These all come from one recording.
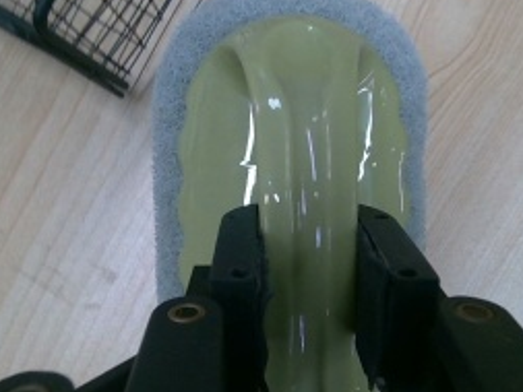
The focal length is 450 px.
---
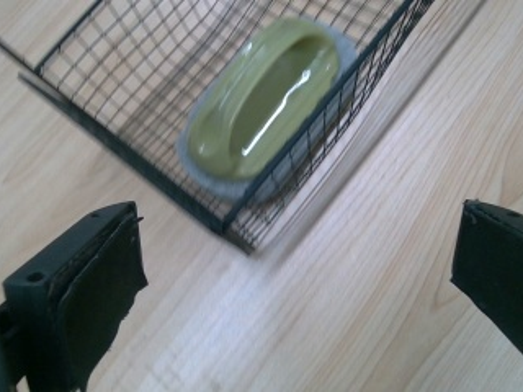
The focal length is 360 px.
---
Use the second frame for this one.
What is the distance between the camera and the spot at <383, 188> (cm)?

22.1 centimetres

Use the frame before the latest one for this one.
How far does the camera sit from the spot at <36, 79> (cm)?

19.9 centimetres

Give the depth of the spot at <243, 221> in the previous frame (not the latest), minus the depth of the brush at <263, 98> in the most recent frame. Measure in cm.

-11.3 centimetres

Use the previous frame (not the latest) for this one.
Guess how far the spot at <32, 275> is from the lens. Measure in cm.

20.0 centimetres

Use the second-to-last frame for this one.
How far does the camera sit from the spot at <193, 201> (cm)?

10.1 centimetres

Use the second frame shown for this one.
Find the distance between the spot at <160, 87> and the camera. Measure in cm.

26.8 centimetres

